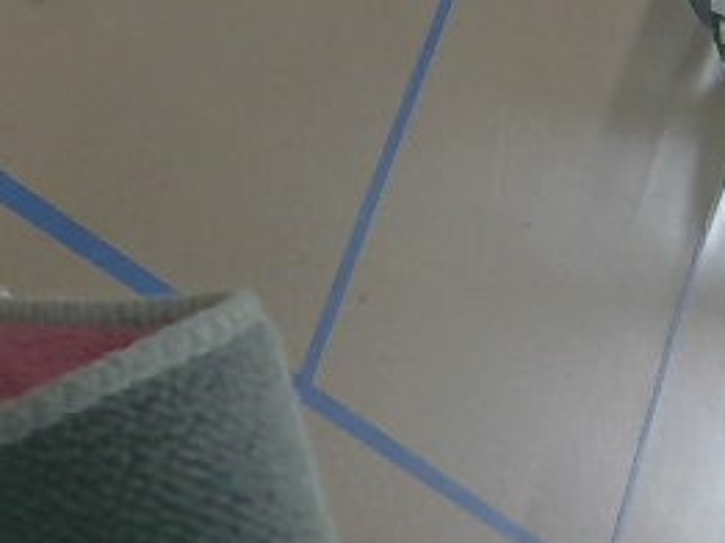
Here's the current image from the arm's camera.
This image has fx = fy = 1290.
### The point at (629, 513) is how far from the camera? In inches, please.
37.4

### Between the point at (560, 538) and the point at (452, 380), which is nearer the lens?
point at (452, 380)

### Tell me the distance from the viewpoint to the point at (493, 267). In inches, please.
29.7

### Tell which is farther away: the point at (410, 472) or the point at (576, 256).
point at (576, 256)

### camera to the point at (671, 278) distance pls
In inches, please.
38.0

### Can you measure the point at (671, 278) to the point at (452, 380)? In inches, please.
11.7

